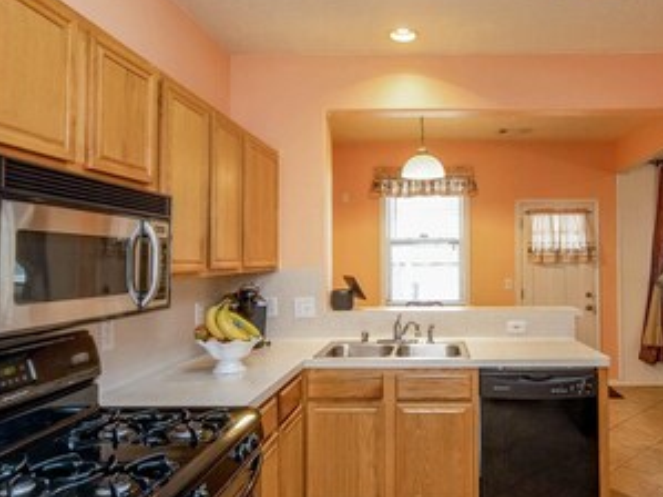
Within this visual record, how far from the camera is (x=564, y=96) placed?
307cm

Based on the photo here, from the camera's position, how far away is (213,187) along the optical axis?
238 cm

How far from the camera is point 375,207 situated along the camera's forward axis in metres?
5.66

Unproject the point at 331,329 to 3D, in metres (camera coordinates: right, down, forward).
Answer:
(0.04, 0.51, 3.26)

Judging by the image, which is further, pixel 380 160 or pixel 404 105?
pixel 380 160

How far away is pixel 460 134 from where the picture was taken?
17.2 ft

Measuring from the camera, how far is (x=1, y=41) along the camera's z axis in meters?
1.29

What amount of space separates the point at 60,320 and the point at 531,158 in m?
5.09

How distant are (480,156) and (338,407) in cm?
375

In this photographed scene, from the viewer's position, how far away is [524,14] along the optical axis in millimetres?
2628

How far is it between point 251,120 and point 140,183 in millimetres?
1632

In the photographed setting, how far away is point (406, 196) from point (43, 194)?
4.51 metres

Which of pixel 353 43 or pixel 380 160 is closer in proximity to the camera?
pixel 353 43

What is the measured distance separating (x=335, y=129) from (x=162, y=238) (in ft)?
11.6

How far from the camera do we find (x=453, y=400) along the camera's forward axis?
8.30 feet

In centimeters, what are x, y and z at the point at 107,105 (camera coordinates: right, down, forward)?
(-63, -42, 168)

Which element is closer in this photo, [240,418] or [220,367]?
[240,418]

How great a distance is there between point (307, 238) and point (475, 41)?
1528mm

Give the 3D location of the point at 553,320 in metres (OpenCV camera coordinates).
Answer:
(1.42, 0.46, 3.11)

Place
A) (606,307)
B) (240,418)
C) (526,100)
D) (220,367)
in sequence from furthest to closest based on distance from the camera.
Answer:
(606,307) → (526,100) → (220,367) → (240,418)

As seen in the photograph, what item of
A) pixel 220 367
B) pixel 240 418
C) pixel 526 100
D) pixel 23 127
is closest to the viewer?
pixel 23 127

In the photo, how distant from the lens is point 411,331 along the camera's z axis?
10.5ft

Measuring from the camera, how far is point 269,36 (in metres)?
3.10
